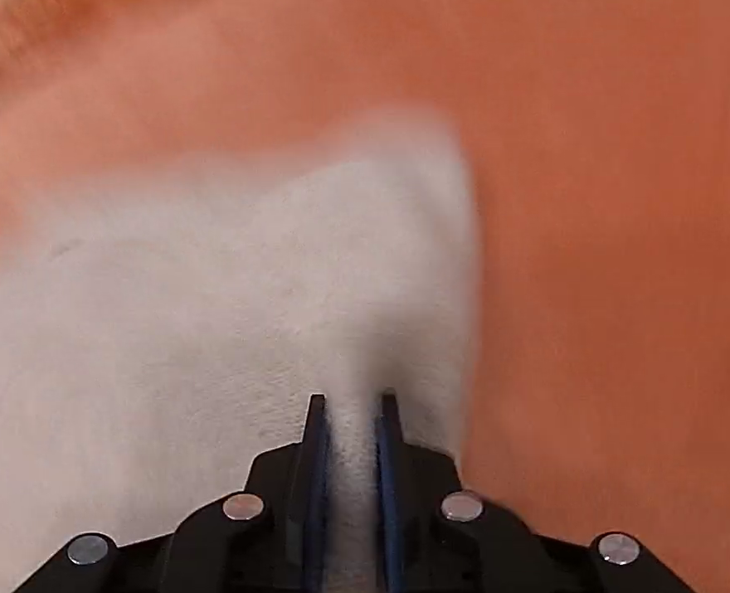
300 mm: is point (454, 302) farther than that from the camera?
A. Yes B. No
B. No
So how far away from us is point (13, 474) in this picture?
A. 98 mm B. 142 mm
B. 142 mm
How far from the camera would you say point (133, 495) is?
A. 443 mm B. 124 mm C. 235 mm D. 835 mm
B. 124 mm
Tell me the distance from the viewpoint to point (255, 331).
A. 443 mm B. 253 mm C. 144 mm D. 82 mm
C. 144 mm
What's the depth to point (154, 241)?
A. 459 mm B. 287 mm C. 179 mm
C. 179 mm
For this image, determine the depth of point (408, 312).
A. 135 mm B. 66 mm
A. 135 mm
